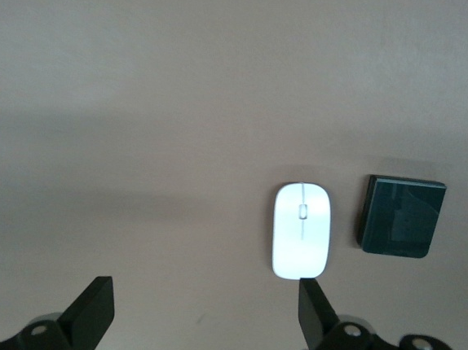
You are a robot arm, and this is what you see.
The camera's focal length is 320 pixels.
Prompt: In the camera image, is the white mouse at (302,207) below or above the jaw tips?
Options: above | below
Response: above

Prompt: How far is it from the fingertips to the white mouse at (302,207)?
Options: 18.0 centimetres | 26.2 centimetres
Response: 18.0 centimetres

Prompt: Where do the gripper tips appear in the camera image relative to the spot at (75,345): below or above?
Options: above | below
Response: above

